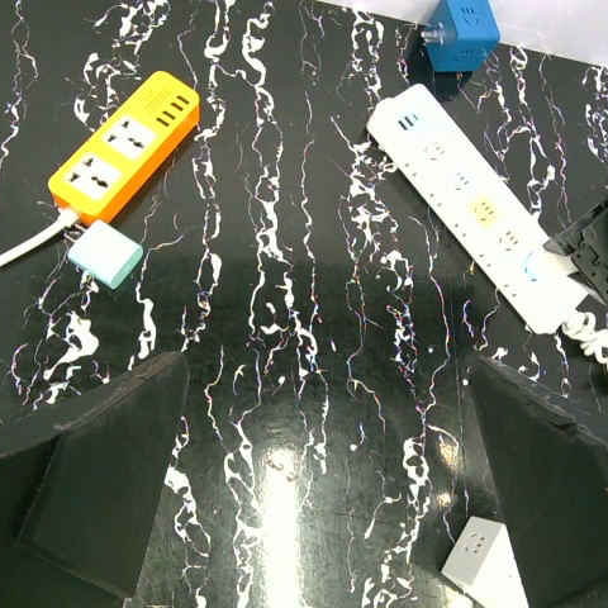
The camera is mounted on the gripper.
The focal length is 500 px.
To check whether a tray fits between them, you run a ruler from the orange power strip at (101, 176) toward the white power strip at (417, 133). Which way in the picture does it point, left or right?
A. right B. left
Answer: A.
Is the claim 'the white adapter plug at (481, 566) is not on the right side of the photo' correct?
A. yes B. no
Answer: B.
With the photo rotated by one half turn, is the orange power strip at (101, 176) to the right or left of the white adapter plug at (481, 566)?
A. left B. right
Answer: B.
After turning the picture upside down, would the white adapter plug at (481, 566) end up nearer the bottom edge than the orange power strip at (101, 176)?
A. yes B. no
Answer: B.
